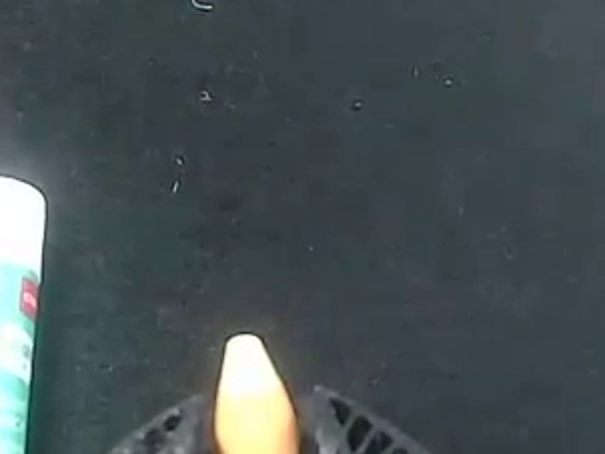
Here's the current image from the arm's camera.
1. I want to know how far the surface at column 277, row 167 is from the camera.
Roughly 257 millimeters from the viewpoint.
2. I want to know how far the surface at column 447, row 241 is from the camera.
Roughly 260 millimeters from the viewpoint.
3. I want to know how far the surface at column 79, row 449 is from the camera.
Roughly 200 millimeters from the viewpoint.
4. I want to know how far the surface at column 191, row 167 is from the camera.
Roughly 248 millimeters from the viewpoint.
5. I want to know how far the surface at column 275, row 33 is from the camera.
Roughly 281 millimeters from the viewpoint.
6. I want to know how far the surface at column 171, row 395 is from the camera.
Roughly 213 millimeters from the viewpoint.
